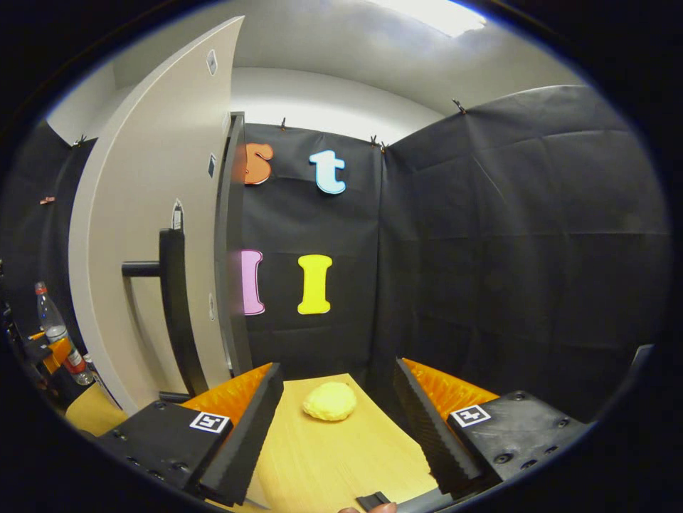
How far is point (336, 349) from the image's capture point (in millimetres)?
1068

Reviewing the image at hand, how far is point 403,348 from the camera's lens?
917mm

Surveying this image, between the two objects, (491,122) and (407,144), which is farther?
(407,144)

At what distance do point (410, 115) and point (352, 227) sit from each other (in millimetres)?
1233

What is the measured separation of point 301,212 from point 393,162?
22.39 inches

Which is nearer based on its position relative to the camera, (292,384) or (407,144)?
(292,384)

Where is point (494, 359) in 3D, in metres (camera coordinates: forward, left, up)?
(0.517, -0.473, -0.351)

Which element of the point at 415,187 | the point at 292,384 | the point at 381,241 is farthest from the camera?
the point at 381,241

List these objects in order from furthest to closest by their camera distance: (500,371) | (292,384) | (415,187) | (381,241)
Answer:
(381,241) → (415,187) → (292,384) → (500,371)

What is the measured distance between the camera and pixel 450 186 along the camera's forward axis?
744mm

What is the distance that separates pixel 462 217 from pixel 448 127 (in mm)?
439

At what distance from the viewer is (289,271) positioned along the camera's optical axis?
98.7cm

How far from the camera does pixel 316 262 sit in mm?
1035

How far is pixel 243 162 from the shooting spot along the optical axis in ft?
1.722

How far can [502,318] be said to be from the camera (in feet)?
1.732

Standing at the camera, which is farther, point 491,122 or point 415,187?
point 415,187

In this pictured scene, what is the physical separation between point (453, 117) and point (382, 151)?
580mm

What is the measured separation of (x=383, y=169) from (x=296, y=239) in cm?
65.0

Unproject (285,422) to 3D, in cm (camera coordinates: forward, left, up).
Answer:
(51.2, 16.6, -57.7)

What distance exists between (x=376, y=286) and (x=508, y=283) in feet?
2.288

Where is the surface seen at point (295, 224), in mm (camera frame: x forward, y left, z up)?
(998, 204, 165)

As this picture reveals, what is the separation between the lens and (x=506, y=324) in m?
0.512

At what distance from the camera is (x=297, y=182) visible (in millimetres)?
999
